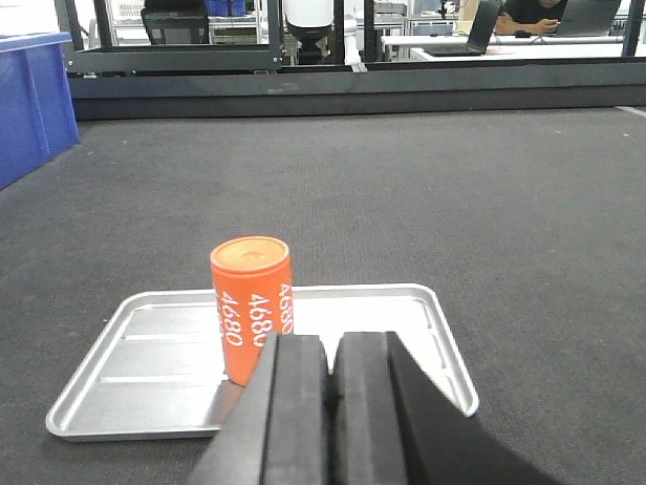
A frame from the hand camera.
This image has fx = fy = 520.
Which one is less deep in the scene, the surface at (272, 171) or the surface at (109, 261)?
the surface at (109, 261)

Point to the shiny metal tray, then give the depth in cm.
(178, 358), 34.5 cm

